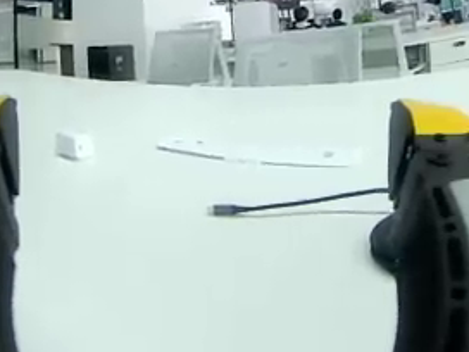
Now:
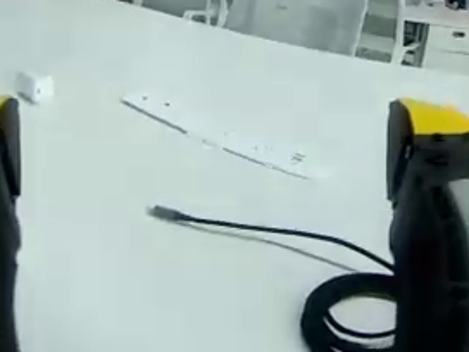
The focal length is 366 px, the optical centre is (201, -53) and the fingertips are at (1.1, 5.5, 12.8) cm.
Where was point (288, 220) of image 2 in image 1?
[338, 189]
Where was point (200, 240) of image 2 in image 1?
[259, 225]
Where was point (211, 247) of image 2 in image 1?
[269, 228]
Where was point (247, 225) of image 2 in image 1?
[301, 201]
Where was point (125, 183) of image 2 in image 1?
[176, 201]
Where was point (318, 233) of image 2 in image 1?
[370, 189]
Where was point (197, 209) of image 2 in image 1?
[251, 202]
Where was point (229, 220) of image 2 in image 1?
[283, 202]
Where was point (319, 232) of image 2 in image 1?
[371, 187]
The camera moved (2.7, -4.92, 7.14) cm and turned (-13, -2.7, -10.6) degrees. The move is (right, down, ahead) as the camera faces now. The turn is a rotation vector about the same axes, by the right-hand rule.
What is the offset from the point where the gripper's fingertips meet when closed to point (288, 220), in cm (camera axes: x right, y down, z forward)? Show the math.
Same point in image 1: (338, 189)
Lens distortion: large, but it has little effect on this depth
Without the rotation = (338, 189) rotated by (13, 2.7, 10.6) degrees = (305, 106)
Parallax in y = 106 - 220 = -114 px
Pixels from centre = 106 - (-53) = 159 px
Depth = (focal length * move down - pixels from centre * move ahead) / parallax = (366 * (-4.92) - 159 * 7.14) / (-114) = (-1800.72 - 1135.26) / (-114) = -2935.98 / (-114) = 25.8 cm
Right of the camera ~ 8.0 cm
Down from the camera ~ 24.9 cm
Offset = (right, down, depth) - fingertips = (8.0, 24.9, 25.8) - (1.1, 5.5, 12.8) = (6.9, 19.4, 13.0) cm
Between the fingers? no
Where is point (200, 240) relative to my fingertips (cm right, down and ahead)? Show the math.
Same point in image 1: (259, 225)
Lens distortion: too large to triangulate
Depth ~ 22.0 cm
Right of the camera ~ -0.1 cm
Down from the camera ~ 23.2 cm
Offset = (right, down, depth) - fingertips = (-0.1, 23.2, 22.0) - (1.1, 5.5, 12.8) = (-1.2, 17.7, 9.2) cm
Between the fingers? no
